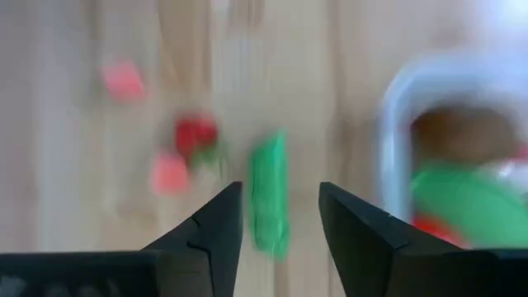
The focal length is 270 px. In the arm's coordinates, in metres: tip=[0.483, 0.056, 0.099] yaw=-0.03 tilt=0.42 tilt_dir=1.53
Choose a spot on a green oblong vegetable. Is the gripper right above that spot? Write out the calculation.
Green oblong vegetable: at (268, 194)
Spot straight below the gripper: (278, 182)
Error right in the image ≈ -0.007 m
Error up in the image ≈ -0.008 m
Image right, in the arm's axes = (cos(yaw), sin(yaw)) = (cos(-0.03), sin(-0.03)) = (1.000, -0.030)
Image up, in the arm's axes = (-sin(yaw), cos(yaw)) = (0.030, 1.000)
Move = error right × image right + error up × image up = -0.007 × (1.000, -0.030) + (-0.008) × (0.030, 1.000) = (-0.007, -0.008) m
Goal = tip + move = (0.483, 0.056) + (-0.007, -0.008) = (0.476, 0.048) m
Length of the move = √((-0.007)² + (-0.008)²) = 0.011 m
Lined up (within 0.02 m)? 0.011 < 0.02, so yes
